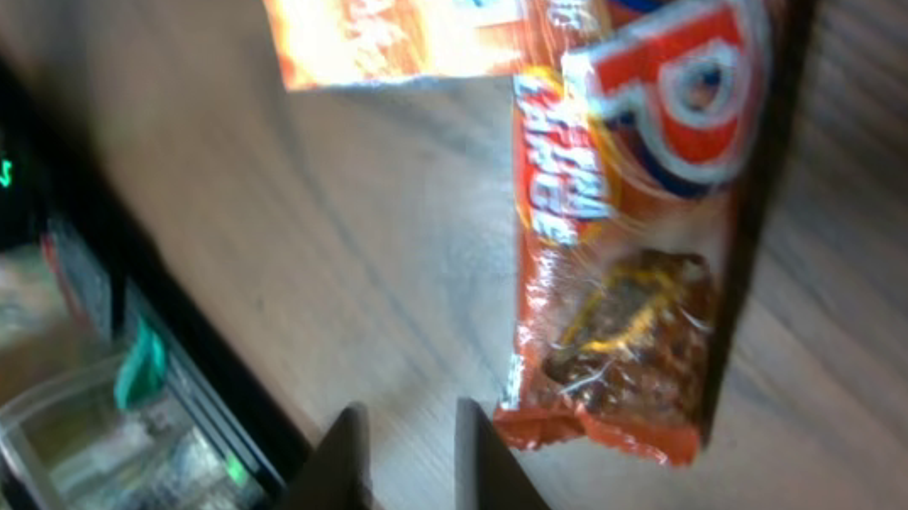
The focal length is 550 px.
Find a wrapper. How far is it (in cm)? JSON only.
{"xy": [636, 124], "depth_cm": 9.1}
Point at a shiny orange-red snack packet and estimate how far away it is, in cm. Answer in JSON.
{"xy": [387, 14], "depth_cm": 11.4}
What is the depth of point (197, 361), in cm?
28.8
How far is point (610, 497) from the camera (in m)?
0.16
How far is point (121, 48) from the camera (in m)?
0.24
